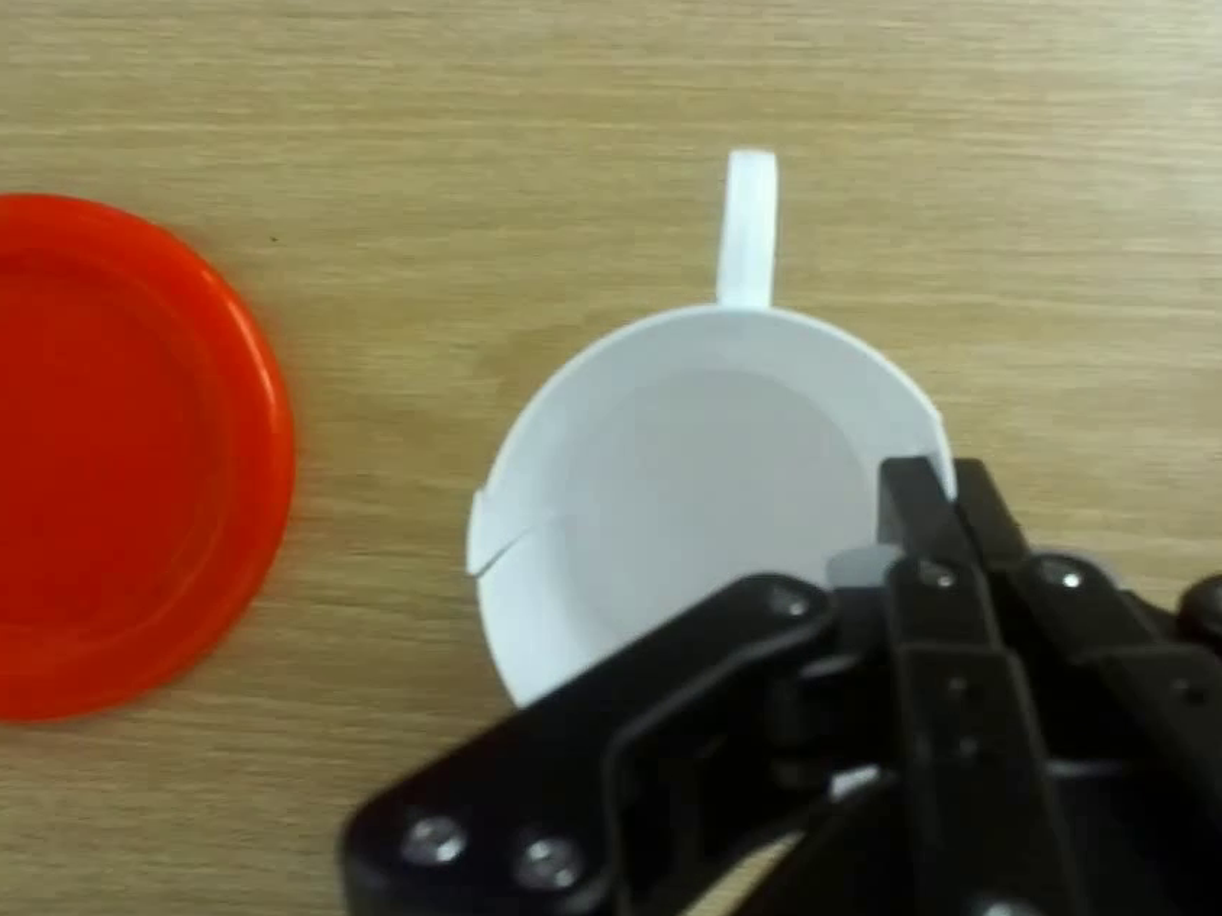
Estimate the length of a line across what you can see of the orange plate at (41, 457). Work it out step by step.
Physical size ≈ 13.6 cm
Edge pixels: (59, 196), (59, 719)
Apparent size = 719 − 196 = 523 px
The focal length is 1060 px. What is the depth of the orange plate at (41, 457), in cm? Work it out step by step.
Depth = focal length × physical size / apparent size = 1060 × 13.6 / 523 = 27.6 cm
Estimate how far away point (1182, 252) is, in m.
0.29
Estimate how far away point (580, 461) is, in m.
0.18
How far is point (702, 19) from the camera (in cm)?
28.8
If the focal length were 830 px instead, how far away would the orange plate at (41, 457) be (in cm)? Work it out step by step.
Depth = focal length × physical size / apparent size = 830 × 13.6 / 523 = 21.6 cm
